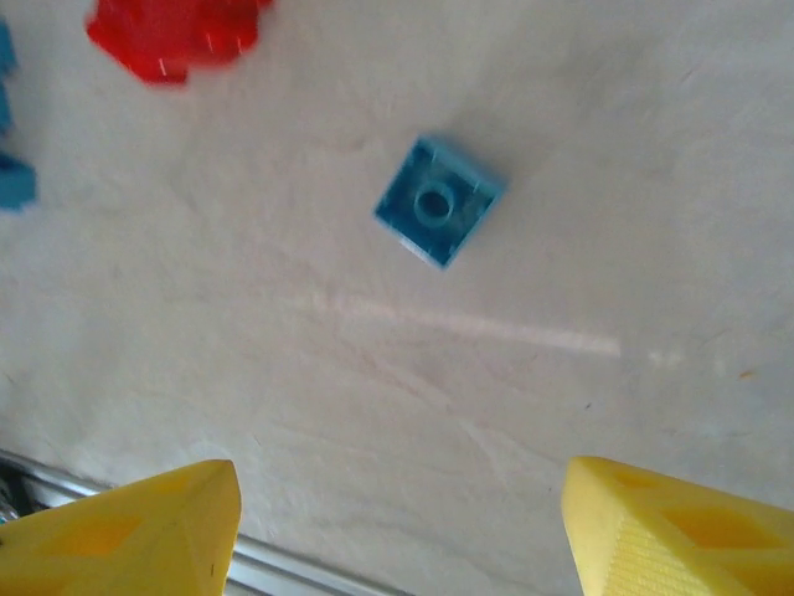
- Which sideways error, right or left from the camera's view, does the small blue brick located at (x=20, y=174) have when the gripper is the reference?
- Left
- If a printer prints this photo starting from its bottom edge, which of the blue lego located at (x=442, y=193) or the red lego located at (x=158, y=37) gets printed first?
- The blue lego
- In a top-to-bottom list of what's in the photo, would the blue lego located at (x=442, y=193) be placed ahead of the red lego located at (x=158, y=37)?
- No
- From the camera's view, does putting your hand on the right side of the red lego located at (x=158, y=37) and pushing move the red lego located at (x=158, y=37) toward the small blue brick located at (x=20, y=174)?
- Yes
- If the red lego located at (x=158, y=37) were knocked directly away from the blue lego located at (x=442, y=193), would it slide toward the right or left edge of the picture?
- Left
